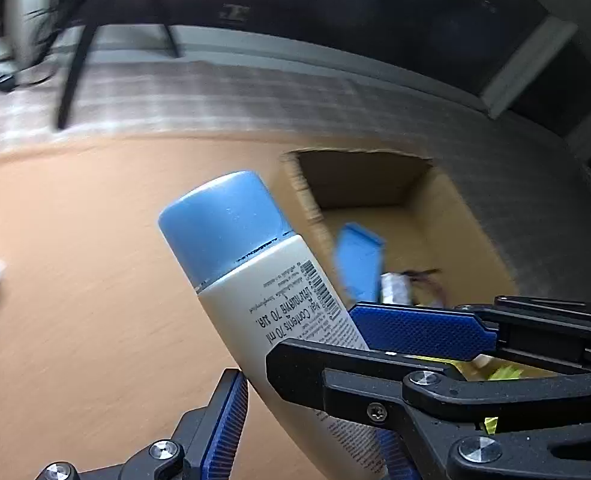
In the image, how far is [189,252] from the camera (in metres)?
0.101

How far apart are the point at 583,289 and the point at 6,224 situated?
0.792 m

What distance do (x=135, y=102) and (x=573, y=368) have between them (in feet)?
1.296

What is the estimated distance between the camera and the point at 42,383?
167 millimetres

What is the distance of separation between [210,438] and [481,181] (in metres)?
0.567

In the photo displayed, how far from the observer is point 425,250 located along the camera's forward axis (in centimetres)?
35.1

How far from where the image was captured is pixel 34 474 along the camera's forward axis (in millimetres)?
133

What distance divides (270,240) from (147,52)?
419mm

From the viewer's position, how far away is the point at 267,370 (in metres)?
0.097

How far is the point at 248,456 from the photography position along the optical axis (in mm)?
190

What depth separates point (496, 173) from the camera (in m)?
0.580

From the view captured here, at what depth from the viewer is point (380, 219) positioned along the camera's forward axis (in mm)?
350

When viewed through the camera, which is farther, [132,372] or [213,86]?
[213,86]

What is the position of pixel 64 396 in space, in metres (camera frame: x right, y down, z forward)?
(-0.135, 0.086, 0.168)

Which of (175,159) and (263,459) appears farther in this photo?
(175,159)

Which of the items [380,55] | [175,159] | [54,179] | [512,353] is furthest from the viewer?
[380,55]

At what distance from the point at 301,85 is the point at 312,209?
29.9 cm

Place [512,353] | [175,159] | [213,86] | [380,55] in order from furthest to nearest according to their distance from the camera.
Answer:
1. [380,55]
2. [213,86]
3. [175,159]
4. [512,353]

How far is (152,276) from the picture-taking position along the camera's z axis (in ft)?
0.773

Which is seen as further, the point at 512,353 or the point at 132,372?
the point at 132,372

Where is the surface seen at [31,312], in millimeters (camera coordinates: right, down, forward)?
(-168, 41, 187)

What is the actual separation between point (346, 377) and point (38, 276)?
22.1cm

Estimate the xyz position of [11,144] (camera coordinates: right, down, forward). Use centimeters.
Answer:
(-25.2, -9.3, 24.9)
